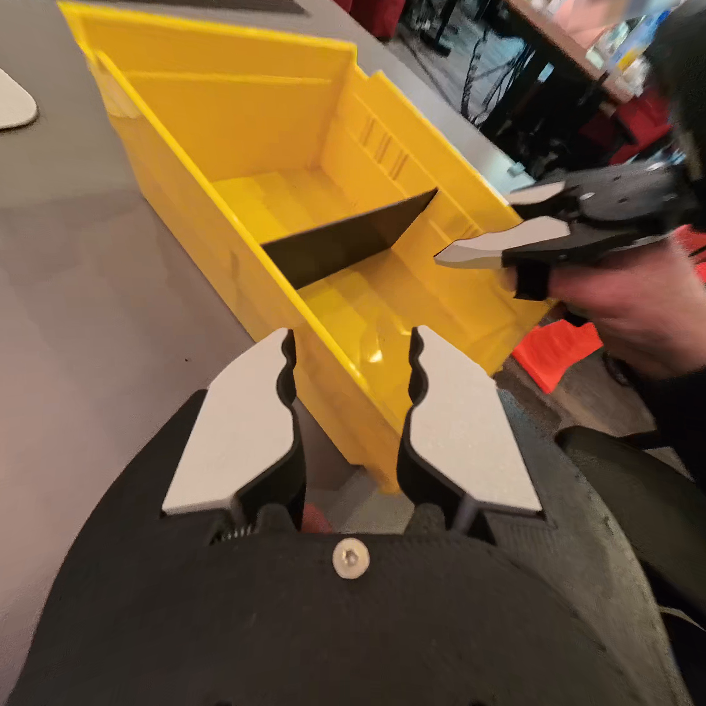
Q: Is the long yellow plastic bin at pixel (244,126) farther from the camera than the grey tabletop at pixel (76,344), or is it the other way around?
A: The long yellow plastic bin
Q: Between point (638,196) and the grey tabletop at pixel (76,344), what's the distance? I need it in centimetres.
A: Around 35.6 centimetres
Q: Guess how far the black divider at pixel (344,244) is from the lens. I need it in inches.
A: Around 9.1 inches
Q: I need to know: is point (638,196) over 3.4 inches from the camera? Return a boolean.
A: True
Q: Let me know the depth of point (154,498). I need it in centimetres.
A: Around 6.2 centimetres
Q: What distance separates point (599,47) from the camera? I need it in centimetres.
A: Around 119.3 centimetres
